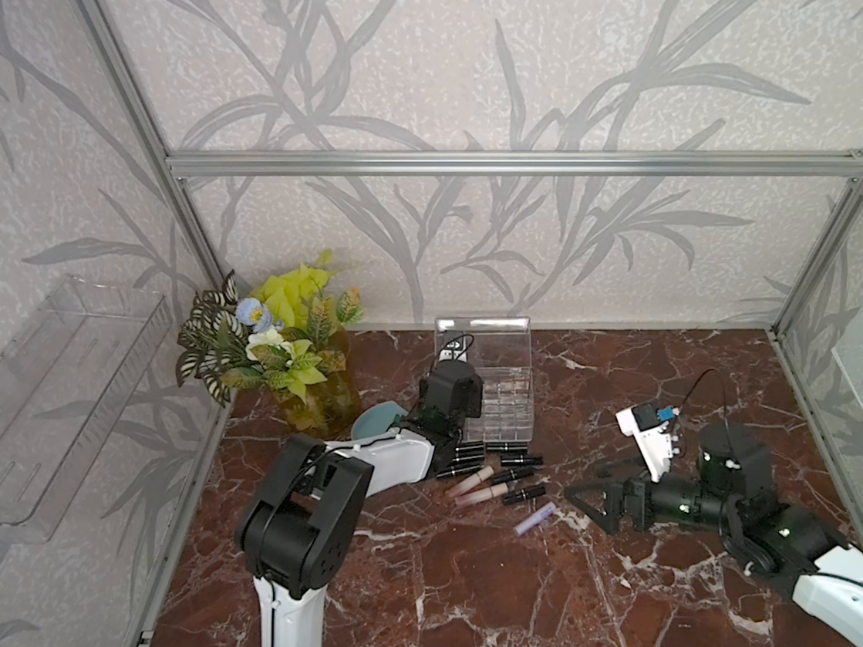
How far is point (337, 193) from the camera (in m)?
1.03
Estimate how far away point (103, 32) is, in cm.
79.0
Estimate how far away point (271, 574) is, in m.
0.56
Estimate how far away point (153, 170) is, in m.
0.95
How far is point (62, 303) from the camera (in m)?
0.76
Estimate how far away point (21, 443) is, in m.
0.70
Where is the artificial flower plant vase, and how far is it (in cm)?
(286, 335), 90.8 cm
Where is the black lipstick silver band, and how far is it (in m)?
(514, 498), 0.967 m
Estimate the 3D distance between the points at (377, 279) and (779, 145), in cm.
77.9
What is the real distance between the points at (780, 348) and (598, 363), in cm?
41.9
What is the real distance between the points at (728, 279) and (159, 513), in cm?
117.9
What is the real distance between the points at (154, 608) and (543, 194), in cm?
94.2
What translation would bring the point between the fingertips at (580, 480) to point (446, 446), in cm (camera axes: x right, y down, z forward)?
-17.6, -4.0, 3.0
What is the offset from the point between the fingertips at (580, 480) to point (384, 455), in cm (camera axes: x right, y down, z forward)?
-23.5, -4.7, -10.3
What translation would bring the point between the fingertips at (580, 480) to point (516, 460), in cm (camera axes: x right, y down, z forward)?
-7.0, 1.5, 27.2
